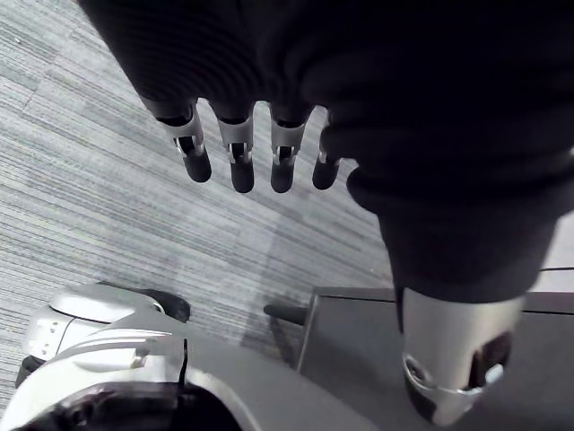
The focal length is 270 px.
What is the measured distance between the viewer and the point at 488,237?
0.158ft

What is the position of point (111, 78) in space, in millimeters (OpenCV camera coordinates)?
(-368, -293, 549)

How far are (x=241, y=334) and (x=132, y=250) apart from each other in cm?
28.2

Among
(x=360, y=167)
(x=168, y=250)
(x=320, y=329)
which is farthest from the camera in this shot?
(x=168, y=250)

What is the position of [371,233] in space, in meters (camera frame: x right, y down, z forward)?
(0.231, 0.027, 0.801)

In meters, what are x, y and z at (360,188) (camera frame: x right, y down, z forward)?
(0.015, -0.008, 0.062)

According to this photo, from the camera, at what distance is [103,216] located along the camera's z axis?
516 millimetres

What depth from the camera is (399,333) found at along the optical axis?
297 mm

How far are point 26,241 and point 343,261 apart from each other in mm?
659

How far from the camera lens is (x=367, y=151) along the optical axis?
0.183 ft

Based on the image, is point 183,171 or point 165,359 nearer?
point 165,359

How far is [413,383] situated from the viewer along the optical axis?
72 mm

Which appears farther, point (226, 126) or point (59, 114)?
point (59, 114)

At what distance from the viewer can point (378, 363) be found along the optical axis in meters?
0.305

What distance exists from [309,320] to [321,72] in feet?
1.482

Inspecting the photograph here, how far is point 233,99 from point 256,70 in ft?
0.060

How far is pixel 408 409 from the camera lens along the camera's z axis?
25.7 centimetres

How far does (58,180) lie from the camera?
493 mm

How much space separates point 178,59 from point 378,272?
0.797 meters

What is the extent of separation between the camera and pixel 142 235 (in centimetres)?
53.9

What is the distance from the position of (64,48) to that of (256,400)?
0.720 metres

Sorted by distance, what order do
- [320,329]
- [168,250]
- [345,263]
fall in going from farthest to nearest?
[345,263] > [168,250] > [320,329]

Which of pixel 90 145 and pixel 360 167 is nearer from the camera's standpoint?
pixel 360 167
